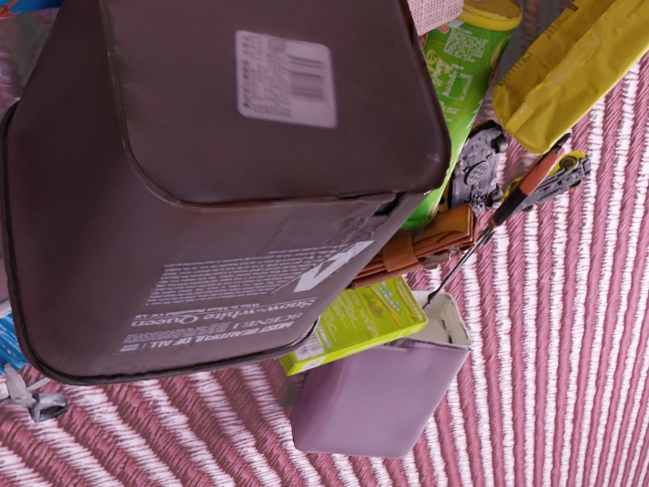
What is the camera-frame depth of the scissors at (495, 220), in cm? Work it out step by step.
Edges: (563, 146), (426, 296)
Actual size parallel to the image plane ≈ 19.8 cm
Size in the image = √((563 - 426)² + (296 - 146)²) = 203 px
Focal length ≈ 840 px
Distance = focal length · actual size / size in the image = 840 · 19.8 / 203 = 81.9 cm
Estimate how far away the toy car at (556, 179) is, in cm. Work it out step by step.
Edges: (523, 211), (583, 151)
Actual size parallel to the image plane ≈ 9.3 cm
Size in the image = √((583 - 523)² + (211 - 151)²) = 85 px
Distance = focal length · actual size / size in the image = 840 · 9.3 / 85 = 91.9 cm
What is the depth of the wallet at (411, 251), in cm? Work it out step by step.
Edges: (346, 287), (476, 229)
Actual size parallel to the image plane ≈ 13.2 cm
Size in the image = √((476 - 346)² + (287 - 229)²) = 142 px
Distance = focal length · actual size / size in the image = 840 · 13.2 / 142 = 78.1 cm
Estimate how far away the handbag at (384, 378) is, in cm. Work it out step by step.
Edges: (293, 443), (469, 340)
Actual size parallel to the image plane ≈ 22.4 cm
Size in the image = √((469 - 293)² + (443 - 340)²) = 204 px
Distance = focal length · actual size / size in the image = 840 · 22.4 / 204 = 92.2 cm
